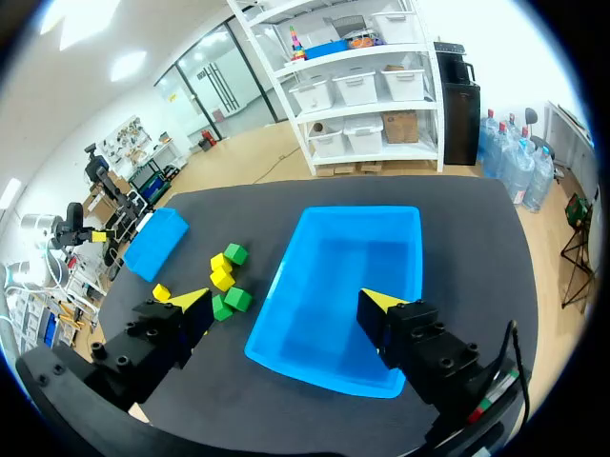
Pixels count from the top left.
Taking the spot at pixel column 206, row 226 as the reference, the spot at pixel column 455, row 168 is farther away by 62.5 cm.
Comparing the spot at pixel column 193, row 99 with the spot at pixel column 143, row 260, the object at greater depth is the spot at pixel column 193, row 99.
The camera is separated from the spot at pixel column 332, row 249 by 32.4 cm.
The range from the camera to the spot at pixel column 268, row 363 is 17.3 cm.
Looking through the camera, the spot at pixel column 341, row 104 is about 125.7 cm away.
